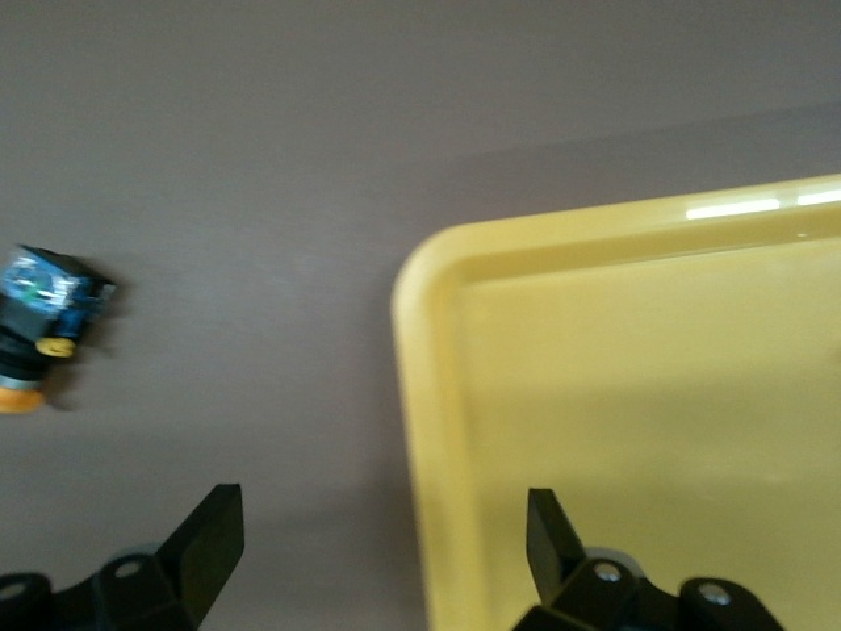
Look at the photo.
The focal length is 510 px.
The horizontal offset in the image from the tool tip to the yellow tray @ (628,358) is 10.9 cm right.
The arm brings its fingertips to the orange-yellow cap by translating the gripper 19.3 cm left, 0.7 cm up and 9.2 cm forward.
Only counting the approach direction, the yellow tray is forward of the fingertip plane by 8.1 cm.
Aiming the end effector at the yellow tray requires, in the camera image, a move up.
